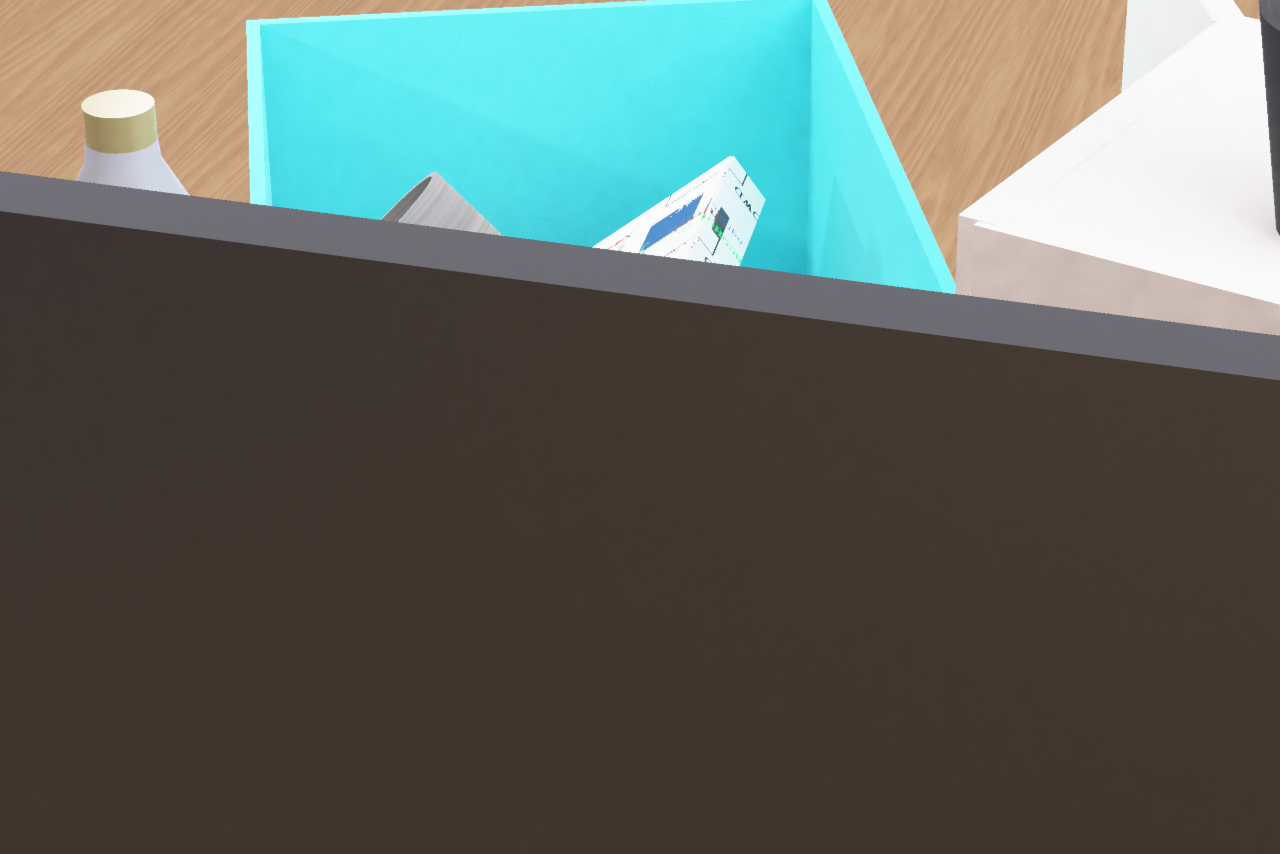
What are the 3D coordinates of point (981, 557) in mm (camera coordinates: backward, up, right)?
(-701, -28, 74)

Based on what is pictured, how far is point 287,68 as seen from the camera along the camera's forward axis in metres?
1.668

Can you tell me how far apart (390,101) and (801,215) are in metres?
0.232

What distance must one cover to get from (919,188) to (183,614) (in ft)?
9.467

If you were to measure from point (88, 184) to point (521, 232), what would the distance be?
38.68 inches

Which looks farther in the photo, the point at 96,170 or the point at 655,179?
the point at 655,179

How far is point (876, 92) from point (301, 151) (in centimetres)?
222.6

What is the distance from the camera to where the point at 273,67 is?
1.666m

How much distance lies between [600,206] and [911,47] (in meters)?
2.306

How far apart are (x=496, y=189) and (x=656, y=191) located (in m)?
0.086

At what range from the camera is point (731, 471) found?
0.710 metres

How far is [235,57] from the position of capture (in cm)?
396.4

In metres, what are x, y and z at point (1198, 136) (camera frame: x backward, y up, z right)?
(-1.224, 0.110, 0.212)

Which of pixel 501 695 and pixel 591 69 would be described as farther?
pixel 591 69

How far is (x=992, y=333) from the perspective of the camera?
679 mm

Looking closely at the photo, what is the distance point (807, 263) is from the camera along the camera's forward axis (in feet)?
5.756

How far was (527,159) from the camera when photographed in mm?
1708

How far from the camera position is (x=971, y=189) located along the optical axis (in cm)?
361.0

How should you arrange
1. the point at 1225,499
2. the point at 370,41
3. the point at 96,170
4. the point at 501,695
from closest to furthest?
the point at 1225,499
the point at 501,695
the point at 96,170
the point at 370,41

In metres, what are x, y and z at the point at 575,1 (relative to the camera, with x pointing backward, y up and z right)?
(-4.120, 0.543, -0.082)

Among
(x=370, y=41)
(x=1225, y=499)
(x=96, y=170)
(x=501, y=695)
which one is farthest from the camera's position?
(x=370, y=41)

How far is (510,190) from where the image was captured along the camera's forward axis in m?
1.715
